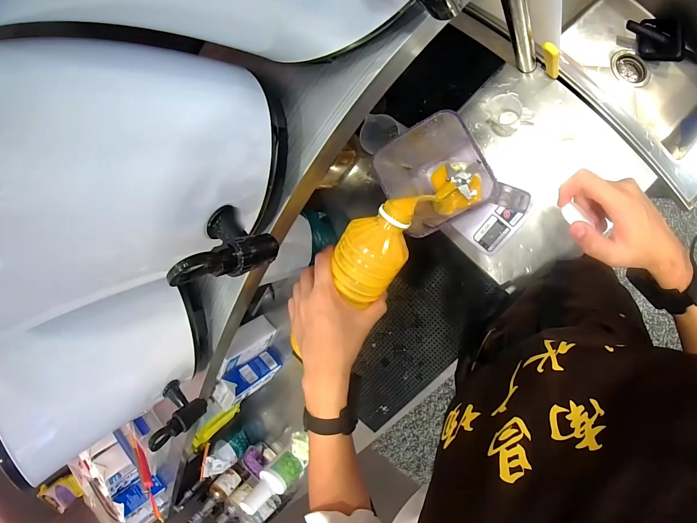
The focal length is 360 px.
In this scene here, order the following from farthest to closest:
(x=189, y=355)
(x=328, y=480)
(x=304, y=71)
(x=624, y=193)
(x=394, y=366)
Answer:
(x=394, y=366) > (x=189, y=355) > (x=328, y=480) > (x=304, y=71) > (x=624, y=193)

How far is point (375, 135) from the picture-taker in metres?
0.625

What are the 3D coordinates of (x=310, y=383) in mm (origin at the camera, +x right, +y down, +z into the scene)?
(-49, 139, 397)

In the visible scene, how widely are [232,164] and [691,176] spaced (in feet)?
2.297

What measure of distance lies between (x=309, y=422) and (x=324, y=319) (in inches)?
4.97

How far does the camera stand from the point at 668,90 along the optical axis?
1.746ft

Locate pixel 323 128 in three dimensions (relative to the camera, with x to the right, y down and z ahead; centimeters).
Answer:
(-2.8, -12.4, 32.1)

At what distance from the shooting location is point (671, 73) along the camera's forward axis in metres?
0.510

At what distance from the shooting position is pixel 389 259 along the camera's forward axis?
0.409 meters

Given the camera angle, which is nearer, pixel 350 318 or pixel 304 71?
pixel 304 71

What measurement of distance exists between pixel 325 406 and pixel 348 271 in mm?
160

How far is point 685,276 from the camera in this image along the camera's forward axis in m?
0.239

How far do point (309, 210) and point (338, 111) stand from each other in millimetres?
462

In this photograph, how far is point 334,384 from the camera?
15.26 inches

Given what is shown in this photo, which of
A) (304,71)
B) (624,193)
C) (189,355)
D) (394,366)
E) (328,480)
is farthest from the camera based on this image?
(394,366)

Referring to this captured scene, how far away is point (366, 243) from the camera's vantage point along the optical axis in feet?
1.330

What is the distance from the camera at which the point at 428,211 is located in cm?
55.6

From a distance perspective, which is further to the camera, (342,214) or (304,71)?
(342,214)

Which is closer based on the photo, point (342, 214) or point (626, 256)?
point (626, 256)

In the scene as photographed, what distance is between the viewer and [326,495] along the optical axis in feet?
1.214

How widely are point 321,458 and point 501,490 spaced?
253 mm

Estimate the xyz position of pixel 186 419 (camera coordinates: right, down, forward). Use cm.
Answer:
(-22.3, 19.0, 39.6)

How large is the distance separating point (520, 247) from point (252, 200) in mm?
477
